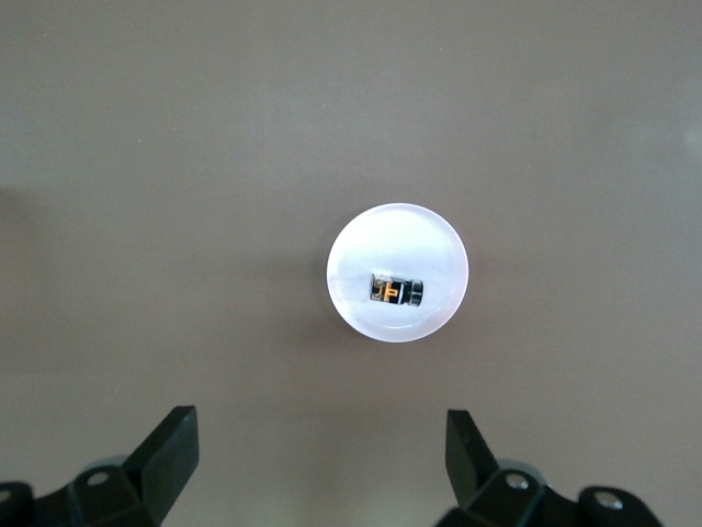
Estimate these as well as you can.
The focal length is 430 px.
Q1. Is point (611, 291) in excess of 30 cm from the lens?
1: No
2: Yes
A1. 2

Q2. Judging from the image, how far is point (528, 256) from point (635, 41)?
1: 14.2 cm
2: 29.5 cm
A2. 2

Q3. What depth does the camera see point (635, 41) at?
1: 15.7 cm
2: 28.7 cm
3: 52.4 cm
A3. 3

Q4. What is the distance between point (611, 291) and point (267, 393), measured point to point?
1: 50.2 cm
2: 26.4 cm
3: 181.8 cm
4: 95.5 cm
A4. 1

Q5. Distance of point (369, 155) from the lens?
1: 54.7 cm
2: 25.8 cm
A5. 1

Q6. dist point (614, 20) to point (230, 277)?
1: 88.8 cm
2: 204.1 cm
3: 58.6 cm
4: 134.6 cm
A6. 3

